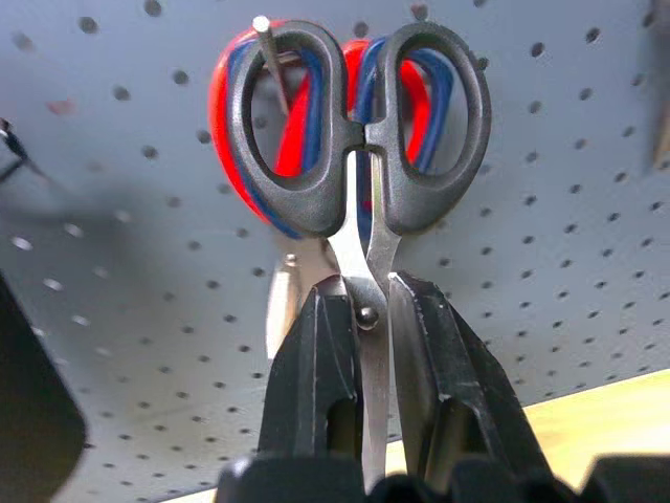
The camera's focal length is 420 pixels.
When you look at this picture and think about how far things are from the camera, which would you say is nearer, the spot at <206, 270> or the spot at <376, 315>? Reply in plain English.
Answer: The spot at <376, 315> is closer.
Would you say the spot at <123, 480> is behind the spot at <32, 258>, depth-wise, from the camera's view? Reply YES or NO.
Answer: YES
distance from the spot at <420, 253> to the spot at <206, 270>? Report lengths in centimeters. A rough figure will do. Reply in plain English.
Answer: It comes to 11 cm.
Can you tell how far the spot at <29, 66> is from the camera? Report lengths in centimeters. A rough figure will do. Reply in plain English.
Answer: The camera is 15 cm from the spot at <29, 66>.
